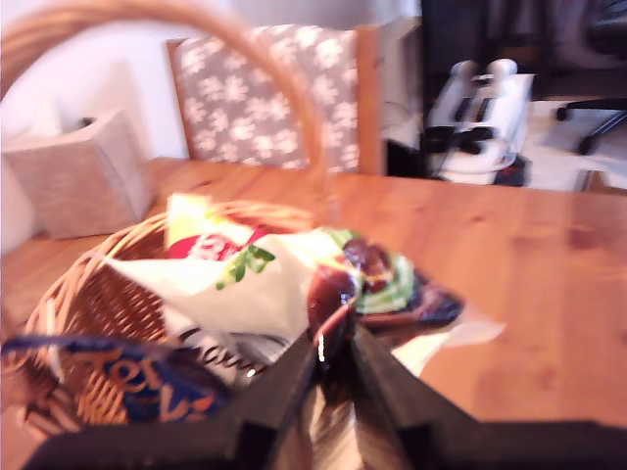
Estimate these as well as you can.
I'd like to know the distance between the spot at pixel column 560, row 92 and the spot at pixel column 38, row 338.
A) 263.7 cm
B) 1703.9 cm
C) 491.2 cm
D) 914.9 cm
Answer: A)
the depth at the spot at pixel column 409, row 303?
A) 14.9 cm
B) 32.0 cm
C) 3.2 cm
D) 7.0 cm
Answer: A)
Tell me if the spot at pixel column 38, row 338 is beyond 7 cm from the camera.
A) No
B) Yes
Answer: B)
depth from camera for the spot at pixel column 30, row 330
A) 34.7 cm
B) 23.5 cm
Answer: B)
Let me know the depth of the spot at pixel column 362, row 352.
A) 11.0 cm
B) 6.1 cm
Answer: A)
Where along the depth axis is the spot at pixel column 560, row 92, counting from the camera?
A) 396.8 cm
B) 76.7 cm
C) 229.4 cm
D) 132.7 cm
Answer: C)
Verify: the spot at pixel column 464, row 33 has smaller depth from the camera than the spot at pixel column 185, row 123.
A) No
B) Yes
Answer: A)
